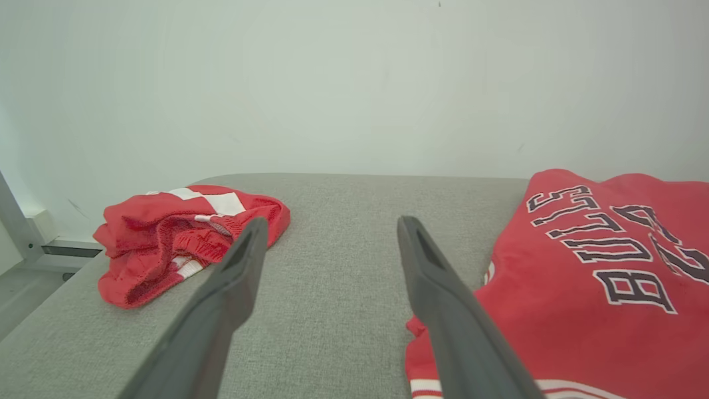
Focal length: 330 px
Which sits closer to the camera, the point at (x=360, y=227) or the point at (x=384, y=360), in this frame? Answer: The point at (x=384, y=360)
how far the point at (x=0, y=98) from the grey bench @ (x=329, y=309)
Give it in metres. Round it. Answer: ~0.97 m
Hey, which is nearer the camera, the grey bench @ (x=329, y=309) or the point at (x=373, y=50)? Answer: The grey bench @ (x=329, y=309)
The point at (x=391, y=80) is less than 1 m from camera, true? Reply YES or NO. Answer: YES
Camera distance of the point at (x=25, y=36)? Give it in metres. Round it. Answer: ~0.61 m
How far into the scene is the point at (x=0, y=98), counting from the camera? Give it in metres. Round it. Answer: ~0.66 m
